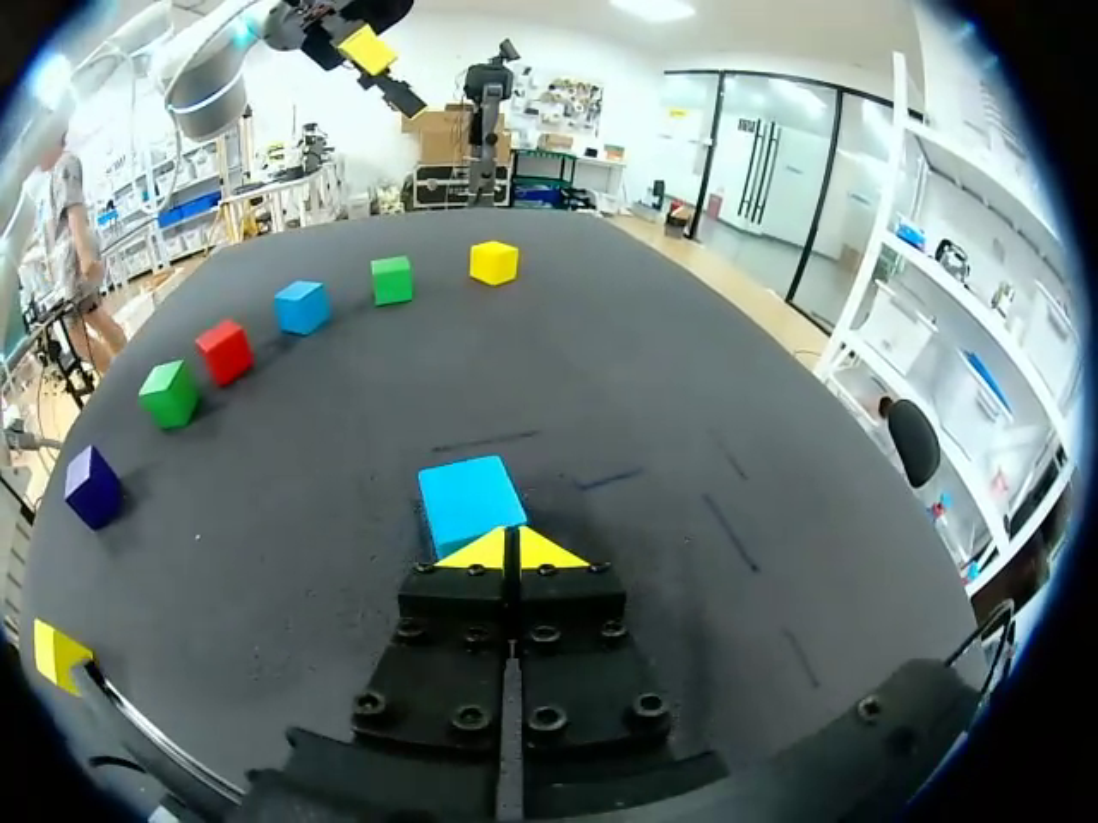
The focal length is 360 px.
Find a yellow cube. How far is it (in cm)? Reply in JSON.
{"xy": [493, 261], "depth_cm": 29.4}
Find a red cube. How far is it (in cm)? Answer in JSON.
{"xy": [227, 350], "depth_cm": 17.3}
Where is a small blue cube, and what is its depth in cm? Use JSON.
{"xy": [470, 498], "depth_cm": 11.4}
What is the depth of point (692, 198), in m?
3.574
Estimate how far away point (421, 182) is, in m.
2.897
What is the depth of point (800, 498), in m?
0.156
